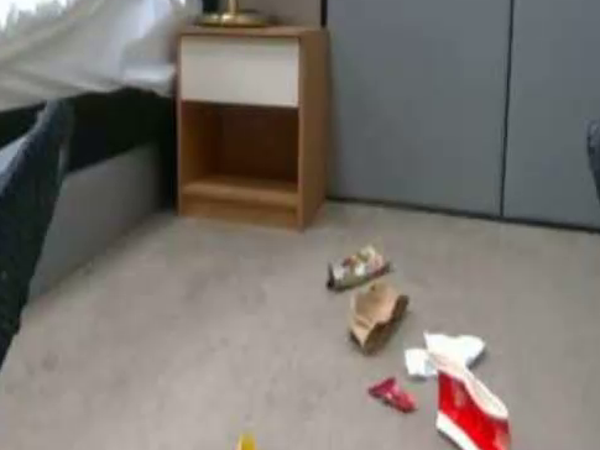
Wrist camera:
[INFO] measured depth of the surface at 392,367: 106 centimeters
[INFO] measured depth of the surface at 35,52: 116 centimeters
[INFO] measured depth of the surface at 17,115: 118 centimeters
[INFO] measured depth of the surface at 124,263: 144 centimeters
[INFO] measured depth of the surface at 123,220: 158 centimeters
